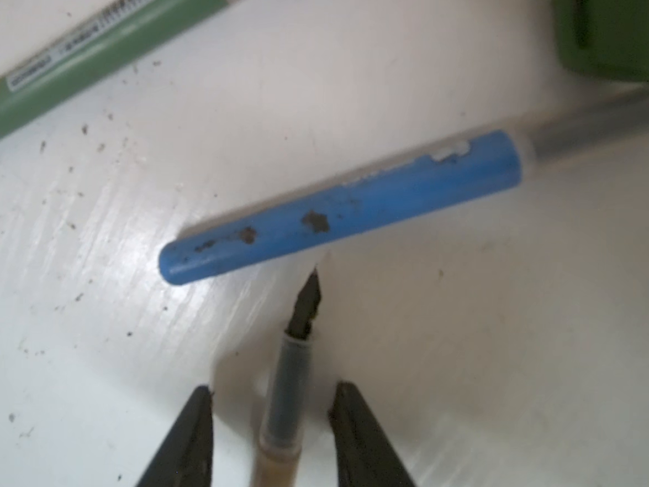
Query: Seen in this image, does the gripper lie right or left of the blue pen seen at (x=345, y=205)?
A) left
B) right
Result: A
Query: Which side of the jaws is the green pen seen at (x=88, y=46) on in the picture, left or right?
A) right
B) left
Result: B
Query: If the green pen seen at (x=88, y=46) stays put, which way does the tan pen seen at (x=284, y=413) go to reach it, right or left?
A) left
B) right
Result: A
Query: With the green pen seen at (x=88, y=46) as the reference, is the blue pen seen at (x=345, y=205) down or up on screen?
A) down
B) up
Result: A
Query: From the tan pen seen at (x=284, y=413), which vertical direction in the image leads to the blue pen seen at (x=345, y=205)? Choose up or down.
A) down
B) up
Result: B
